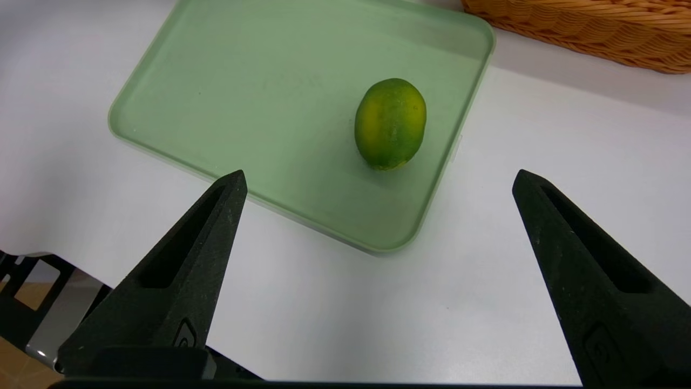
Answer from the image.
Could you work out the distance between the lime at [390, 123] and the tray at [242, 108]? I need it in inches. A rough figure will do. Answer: 7 inches
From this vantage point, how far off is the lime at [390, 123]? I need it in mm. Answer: 291 millimeters
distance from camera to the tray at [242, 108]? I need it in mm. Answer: 392 millimeters
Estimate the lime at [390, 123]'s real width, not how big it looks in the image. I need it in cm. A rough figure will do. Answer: 6 centimeters
